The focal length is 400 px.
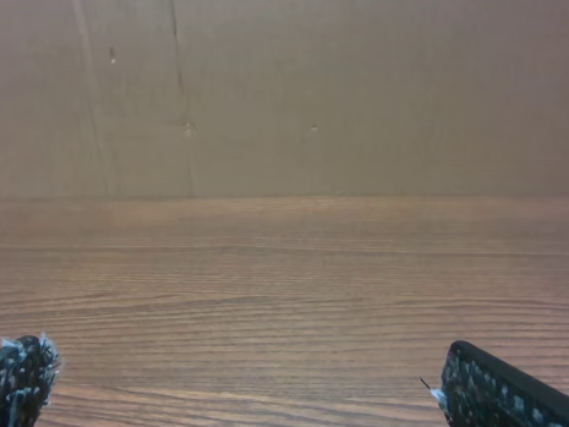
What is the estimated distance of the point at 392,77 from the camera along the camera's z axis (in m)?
0.558

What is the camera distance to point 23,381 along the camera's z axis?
0.077 metres

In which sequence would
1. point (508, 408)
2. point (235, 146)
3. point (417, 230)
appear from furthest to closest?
1. point (235, 146)
2. point (417, 230)
3. point (508, 408)

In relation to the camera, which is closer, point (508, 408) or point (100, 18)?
point (508, 408)

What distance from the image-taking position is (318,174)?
2.031 feet

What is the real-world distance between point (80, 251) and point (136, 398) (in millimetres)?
263

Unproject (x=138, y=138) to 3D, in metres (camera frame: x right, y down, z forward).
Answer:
(-0.228, -0.117, 0.604)

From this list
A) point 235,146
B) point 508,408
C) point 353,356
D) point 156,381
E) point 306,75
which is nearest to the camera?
point 508,408

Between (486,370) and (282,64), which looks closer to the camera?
(486,370)

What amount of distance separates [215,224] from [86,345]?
245 mm

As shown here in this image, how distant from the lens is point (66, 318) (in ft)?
1.233

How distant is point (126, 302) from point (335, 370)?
0.219m

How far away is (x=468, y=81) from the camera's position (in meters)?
0.556

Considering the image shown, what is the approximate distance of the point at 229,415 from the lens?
283mm

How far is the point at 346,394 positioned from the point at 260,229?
27.4cm

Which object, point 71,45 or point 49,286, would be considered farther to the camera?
point 71,45

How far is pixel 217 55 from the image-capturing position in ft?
1.810

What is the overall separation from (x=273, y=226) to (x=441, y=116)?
0.283 metres

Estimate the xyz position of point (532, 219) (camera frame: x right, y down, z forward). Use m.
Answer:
(0.323, 0.008, 0.544)

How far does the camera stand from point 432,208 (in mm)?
582

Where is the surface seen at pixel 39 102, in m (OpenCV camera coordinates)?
(-0.380, -0.173, 0.585)

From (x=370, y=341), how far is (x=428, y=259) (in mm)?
154

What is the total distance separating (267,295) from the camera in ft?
1.337
